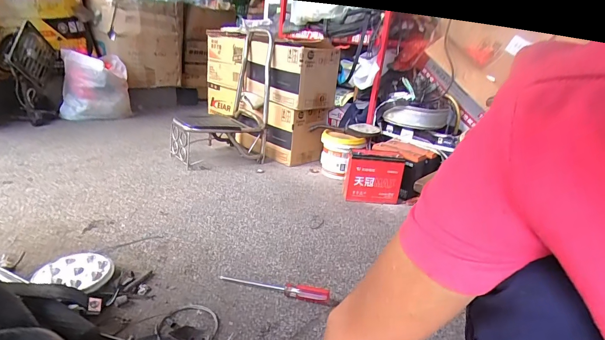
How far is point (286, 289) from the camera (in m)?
0.697
